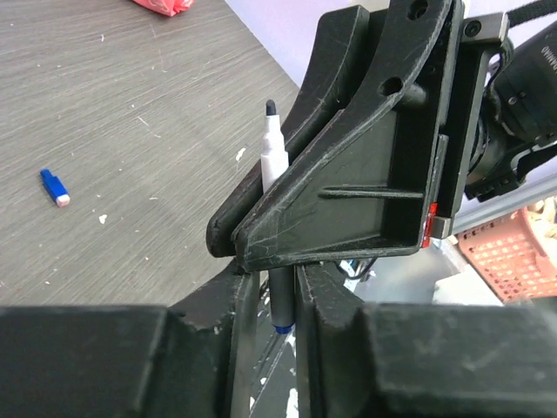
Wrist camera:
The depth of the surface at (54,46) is 42 centimetres.
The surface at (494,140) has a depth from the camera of 20 centimetres.
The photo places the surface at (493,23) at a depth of 13 centimetres.
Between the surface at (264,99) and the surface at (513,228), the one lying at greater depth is the surface at (513,228).
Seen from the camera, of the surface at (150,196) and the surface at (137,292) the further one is the surface at (150,196).
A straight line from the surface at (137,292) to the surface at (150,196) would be 12 centimetres long.
